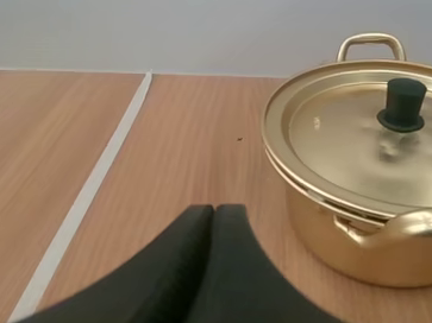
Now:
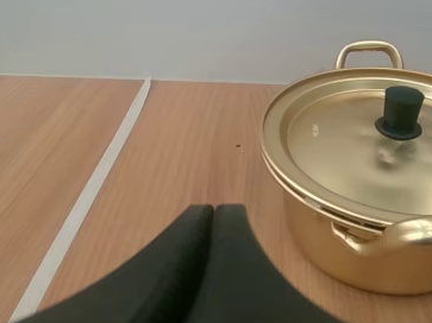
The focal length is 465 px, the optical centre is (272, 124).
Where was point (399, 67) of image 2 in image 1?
[401, 59]
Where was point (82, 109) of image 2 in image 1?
[83, 104]
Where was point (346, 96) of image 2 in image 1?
[348, 89]
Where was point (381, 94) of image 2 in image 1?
[383, 86]
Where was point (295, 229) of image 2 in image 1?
[297, 222]
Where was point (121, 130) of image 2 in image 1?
[123, 124]
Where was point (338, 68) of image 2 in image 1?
[340, 60]
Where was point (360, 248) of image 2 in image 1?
[362, 241]
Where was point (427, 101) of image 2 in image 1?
[430, 93]
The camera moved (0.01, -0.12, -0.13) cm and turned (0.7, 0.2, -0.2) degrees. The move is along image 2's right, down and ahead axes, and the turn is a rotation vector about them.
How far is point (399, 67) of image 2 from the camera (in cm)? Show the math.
In image 1: (401, 59)
Lens distortion: small
Corrected for the turn = (401, 59) rotated by (-0.7, -0.2, 0.2) degrees = (399, 65)
Parallax in y = 65 - 67 = -2 px, too small to triangulate
Depth by eye ≈ 36.6 cm
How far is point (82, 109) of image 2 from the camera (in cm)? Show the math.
In image 1: (83, 104)
Lens distortion: small
Corrected for the turn = (83, 104) rotated by (-0.7, -0.2, 0.2) degrees = (81, 109)
Parallax in x = 81 - 82 = -1 px, too small to triangulate
Depth by eye ≈ 45.3 cm
